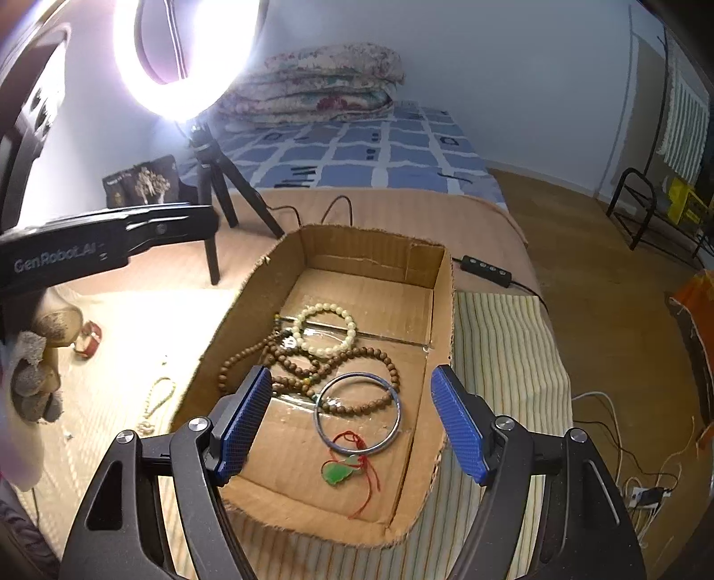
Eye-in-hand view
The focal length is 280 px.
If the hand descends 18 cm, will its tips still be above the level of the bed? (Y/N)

N

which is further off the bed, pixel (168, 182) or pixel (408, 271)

pixel (168, 182)

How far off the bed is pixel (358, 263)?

around 2.3 cm

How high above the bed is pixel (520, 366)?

around 0.0 cm

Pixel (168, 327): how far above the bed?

around 0.0 cm

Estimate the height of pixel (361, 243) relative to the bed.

around 4.8 cm

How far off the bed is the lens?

around 22.5 cm

